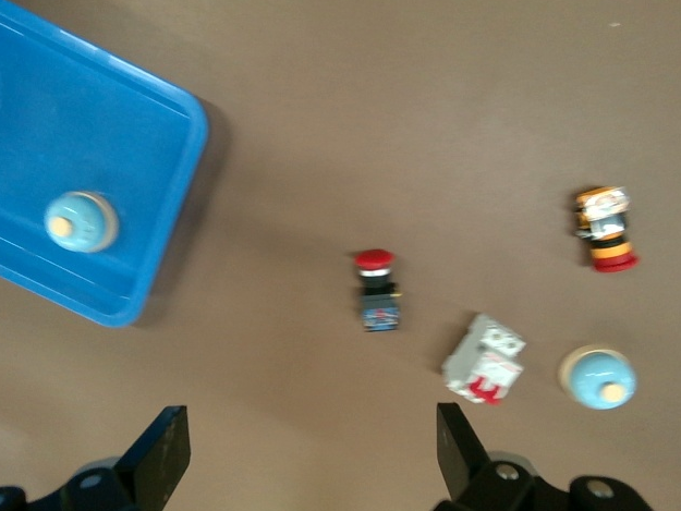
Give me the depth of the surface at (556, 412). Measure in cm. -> 46.2 cm.
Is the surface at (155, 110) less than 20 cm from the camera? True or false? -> False.
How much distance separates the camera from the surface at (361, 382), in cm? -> 47.5 cm.
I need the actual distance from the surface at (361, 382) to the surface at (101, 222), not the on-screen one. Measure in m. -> 0.325 m.
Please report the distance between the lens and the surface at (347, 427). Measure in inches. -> 19.3 in.
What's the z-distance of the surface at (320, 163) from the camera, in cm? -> 42.1 cm.
